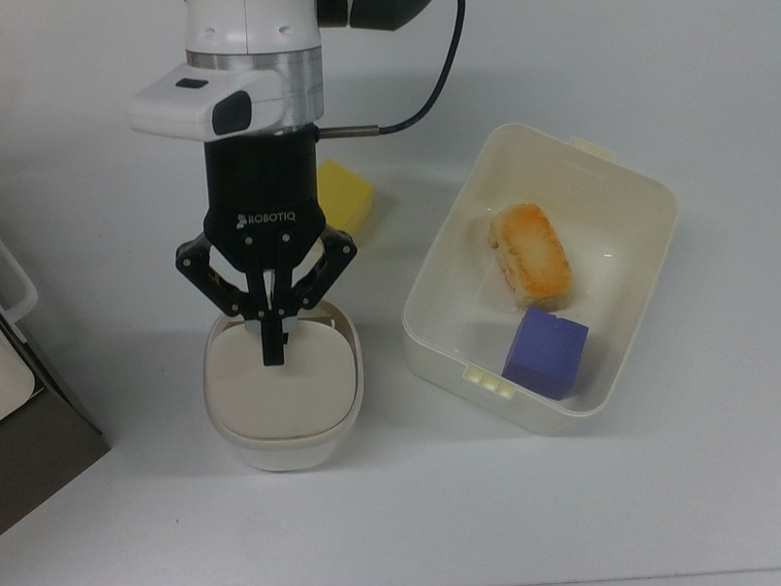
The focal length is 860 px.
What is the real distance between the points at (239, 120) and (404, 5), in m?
0.168
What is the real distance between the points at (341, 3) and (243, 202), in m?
0.162
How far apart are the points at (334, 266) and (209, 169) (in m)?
0.111
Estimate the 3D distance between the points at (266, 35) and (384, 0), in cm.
11.9
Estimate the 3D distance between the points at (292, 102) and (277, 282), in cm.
13.1
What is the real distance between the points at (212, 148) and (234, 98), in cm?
6.0
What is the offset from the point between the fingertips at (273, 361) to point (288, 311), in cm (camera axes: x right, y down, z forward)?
1.3, -3.9, -2.4
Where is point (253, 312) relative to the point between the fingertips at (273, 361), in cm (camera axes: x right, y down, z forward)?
-1.2, -3.9, -2.8
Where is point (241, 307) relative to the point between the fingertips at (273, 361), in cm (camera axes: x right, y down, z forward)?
-2.0, -4.2, -3.0
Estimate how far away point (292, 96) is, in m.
0.538
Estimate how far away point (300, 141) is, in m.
0.560
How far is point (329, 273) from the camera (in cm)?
60.9
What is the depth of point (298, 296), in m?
0.616
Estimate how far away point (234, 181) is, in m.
0.556
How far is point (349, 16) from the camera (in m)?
0.623
